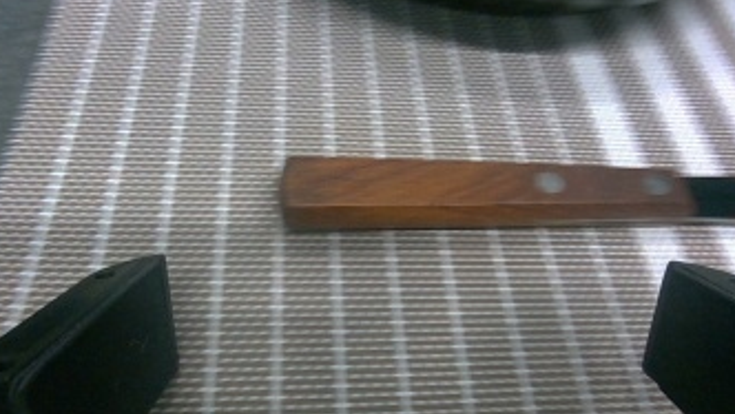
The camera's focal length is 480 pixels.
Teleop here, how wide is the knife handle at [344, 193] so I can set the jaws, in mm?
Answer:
16 mm
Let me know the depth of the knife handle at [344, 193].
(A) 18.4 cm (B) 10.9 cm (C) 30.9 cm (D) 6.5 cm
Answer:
B
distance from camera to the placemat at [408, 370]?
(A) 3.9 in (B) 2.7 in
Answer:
A
